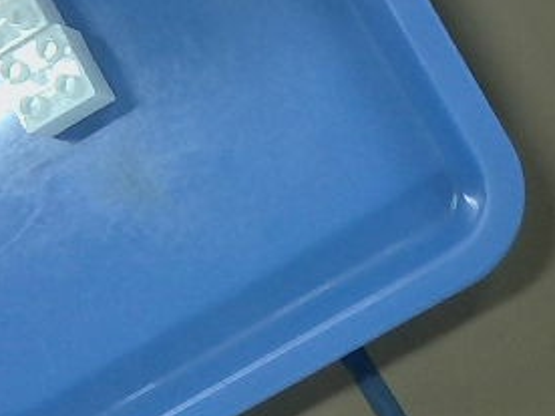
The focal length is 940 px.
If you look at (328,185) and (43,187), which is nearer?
(328,185)

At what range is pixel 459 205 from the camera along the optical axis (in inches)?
13.61

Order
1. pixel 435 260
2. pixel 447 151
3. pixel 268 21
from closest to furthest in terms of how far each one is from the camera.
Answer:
pixel 435 260 < pixel 447 151 < pixel 268 21

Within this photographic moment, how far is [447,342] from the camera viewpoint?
1.168ft

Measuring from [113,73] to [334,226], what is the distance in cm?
10.8

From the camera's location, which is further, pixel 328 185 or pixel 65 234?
pixel 65 234

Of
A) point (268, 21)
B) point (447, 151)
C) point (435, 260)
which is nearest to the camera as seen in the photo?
point (435, 260)

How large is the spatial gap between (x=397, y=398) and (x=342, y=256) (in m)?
0.059

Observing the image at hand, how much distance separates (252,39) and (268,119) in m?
0.032

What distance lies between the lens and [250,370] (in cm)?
34.2

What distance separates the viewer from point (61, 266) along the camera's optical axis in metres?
0.390

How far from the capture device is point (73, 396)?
1.277 feet

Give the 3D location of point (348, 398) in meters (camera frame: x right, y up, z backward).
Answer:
(0.028, -0.075, -0.365)

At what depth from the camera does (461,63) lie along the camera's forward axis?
32.3 centimetres

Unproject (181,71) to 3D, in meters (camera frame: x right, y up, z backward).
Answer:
(-0.037, 0.054, -0.378)

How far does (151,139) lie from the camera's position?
38.1cm

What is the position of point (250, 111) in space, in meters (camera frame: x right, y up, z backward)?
(-0.010, 0.038, -0.372)

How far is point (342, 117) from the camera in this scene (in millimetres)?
364

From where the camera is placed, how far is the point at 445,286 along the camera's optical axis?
0.323m

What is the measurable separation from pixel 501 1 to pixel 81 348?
21.6 cm

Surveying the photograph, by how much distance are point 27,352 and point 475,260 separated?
0.189 metres

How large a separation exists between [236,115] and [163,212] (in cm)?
4.8

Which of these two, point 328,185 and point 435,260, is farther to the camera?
point 328,185
